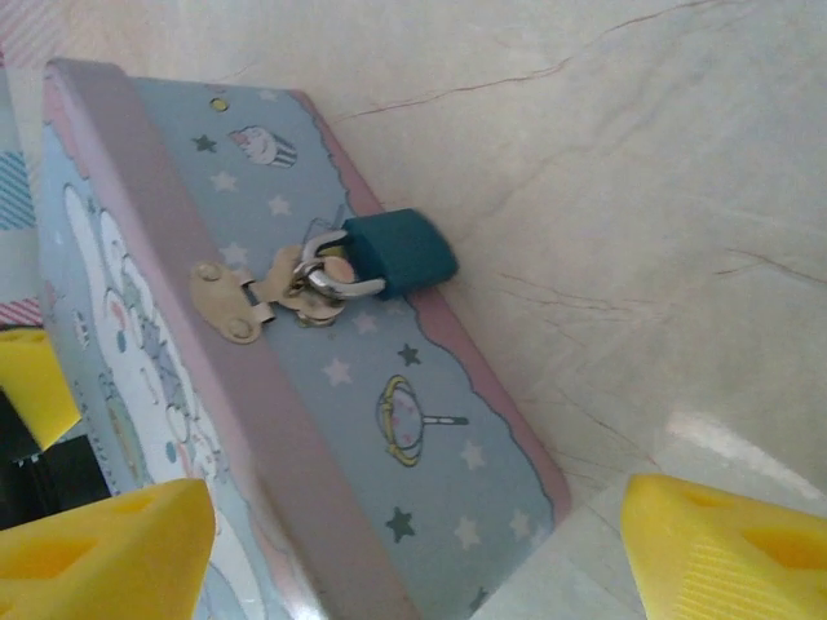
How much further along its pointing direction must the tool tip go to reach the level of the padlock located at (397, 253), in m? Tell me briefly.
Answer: Approx. 0.058 meters.
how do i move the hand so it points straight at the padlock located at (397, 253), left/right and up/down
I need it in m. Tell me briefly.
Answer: Roughly 0.004 meters to the left and 0.027 meters up.
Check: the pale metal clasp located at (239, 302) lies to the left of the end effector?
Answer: yes
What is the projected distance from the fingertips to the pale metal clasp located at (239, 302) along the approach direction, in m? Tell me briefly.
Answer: Still 0.034 meters.
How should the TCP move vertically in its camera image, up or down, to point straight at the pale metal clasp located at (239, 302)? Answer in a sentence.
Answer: The gripper should go up.
